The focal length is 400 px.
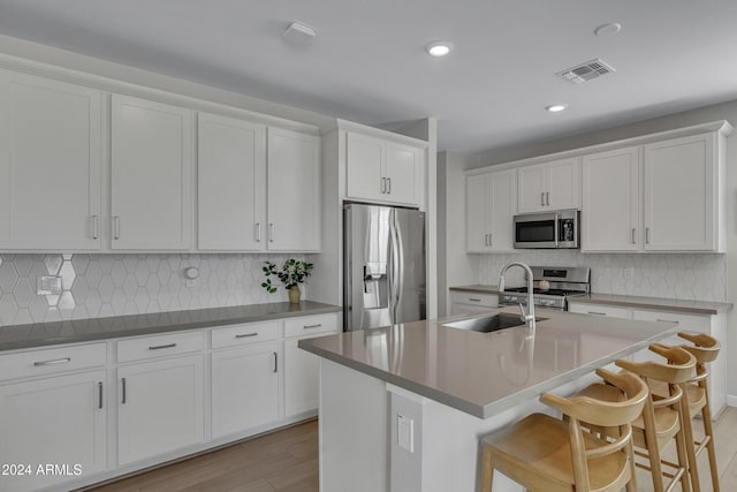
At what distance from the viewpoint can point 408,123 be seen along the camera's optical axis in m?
4.16

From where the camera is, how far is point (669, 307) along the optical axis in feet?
10.8

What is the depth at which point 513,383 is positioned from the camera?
1.37m

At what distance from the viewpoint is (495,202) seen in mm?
5020

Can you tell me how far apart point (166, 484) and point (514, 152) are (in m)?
4.98

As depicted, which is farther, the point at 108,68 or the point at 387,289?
the point at 387,289

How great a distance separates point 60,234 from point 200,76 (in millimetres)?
1447

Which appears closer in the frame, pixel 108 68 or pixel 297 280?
pixel 108 68

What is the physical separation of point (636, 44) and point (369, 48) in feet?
5.49

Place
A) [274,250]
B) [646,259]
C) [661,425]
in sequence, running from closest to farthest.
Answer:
1. [661,425]
2. [274,250]
3. [646,259]

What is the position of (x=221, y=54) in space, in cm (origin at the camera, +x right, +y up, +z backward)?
(-96, 126, -265)

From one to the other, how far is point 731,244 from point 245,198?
13.4ft

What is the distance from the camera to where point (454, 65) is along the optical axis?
2848 millimetres

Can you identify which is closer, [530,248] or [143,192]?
[143,192]

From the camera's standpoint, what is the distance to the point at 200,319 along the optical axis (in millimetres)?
2758

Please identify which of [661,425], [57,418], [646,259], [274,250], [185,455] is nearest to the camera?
[661,425]

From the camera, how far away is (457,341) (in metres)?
1.98

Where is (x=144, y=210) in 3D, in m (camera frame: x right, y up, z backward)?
(-1.51, 0.24, -2.72)

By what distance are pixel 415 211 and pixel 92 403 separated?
9.08 feet

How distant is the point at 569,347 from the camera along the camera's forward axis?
1850 millimetres

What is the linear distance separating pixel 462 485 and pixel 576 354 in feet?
2.36

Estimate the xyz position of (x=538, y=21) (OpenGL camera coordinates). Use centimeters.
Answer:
(96, 127, -229)

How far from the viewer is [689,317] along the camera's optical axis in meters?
3.24
